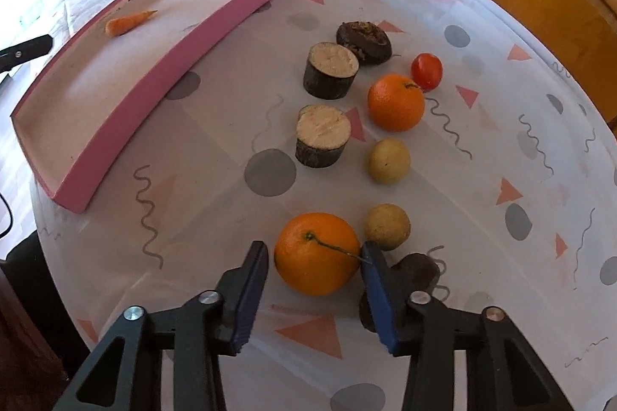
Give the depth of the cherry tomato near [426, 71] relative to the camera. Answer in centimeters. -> 18.1 cm
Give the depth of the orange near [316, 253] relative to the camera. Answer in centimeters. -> 10.7 cm
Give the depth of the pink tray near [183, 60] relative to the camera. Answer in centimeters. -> 16.2 cm
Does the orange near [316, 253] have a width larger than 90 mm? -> No
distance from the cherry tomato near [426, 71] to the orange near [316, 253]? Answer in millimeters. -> 163 mm
